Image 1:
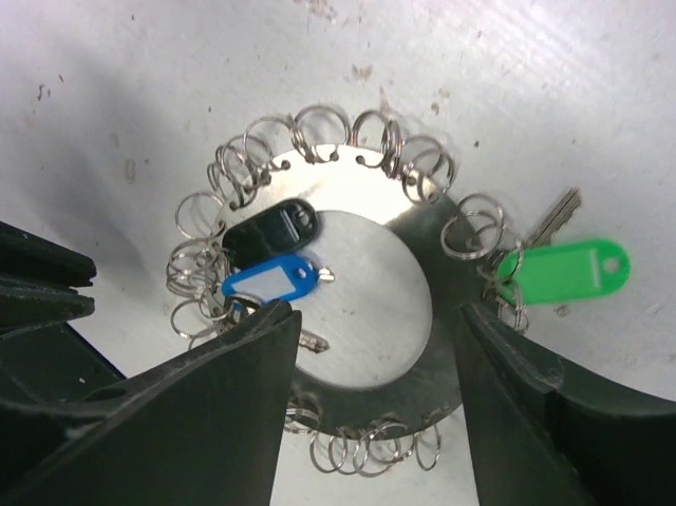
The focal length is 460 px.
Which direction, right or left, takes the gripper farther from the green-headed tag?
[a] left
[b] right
[a]
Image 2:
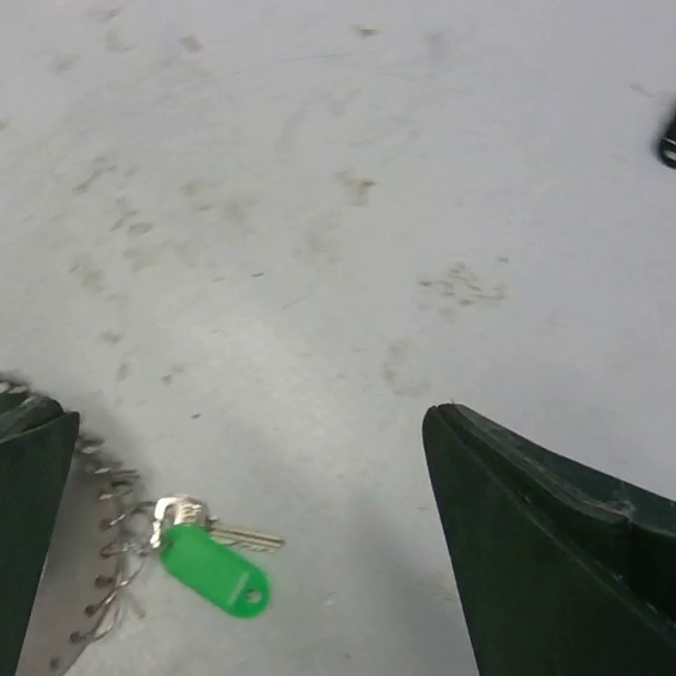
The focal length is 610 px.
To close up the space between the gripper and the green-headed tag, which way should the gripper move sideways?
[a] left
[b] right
[a]
